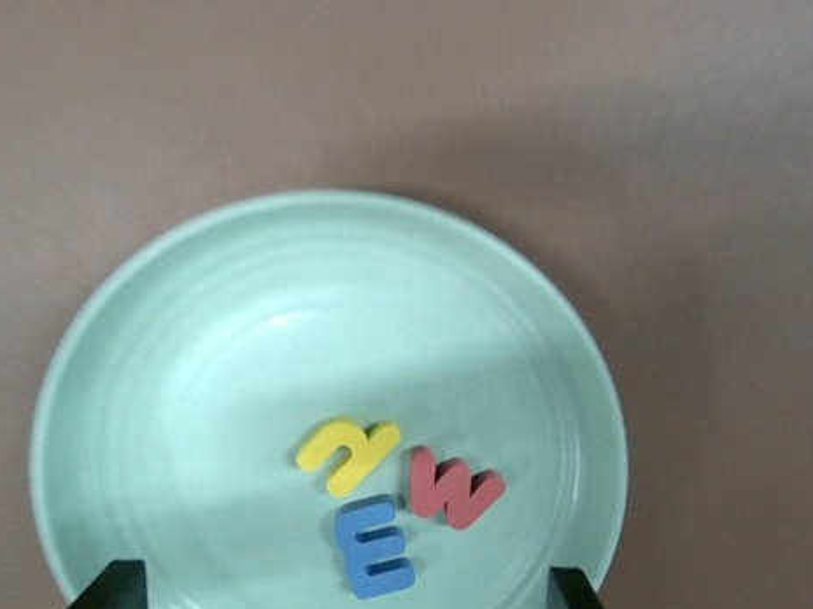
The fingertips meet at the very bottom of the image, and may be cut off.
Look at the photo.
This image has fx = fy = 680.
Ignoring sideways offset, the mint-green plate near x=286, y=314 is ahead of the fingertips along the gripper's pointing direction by 8.1 centimetres.
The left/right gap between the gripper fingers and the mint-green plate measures 2.7 centimetres left.
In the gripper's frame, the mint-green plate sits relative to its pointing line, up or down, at 6.6 centimetres up.
